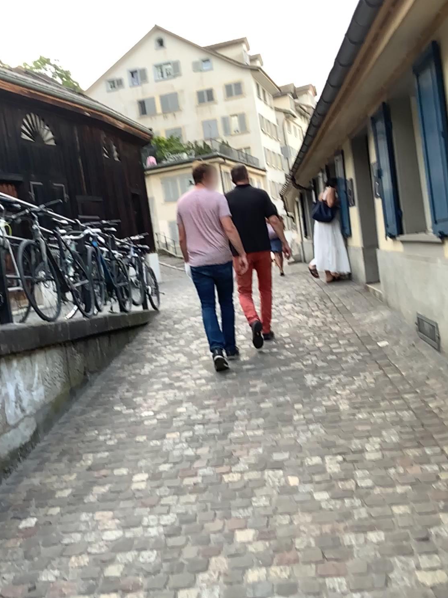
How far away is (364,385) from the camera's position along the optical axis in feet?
15.7

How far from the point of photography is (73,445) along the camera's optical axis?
14.2 feet

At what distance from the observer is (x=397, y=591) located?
2.38 metres

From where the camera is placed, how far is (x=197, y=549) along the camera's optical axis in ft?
9.34

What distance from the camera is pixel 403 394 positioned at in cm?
444

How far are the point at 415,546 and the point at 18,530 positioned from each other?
6.19 feet

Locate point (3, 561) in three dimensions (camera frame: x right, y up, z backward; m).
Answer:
(-1.00, -1.18, -2.96)

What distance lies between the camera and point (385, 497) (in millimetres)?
3070

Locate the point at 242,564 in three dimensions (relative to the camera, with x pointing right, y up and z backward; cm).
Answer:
(8, -108, -268)

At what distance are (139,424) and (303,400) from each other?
118 cm

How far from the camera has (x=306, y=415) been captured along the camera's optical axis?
14.2 feet

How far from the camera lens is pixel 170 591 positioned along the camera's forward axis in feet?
8.41

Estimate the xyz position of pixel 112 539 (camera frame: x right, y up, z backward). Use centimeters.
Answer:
(-51, -111, -302)

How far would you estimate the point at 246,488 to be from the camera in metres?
3.38
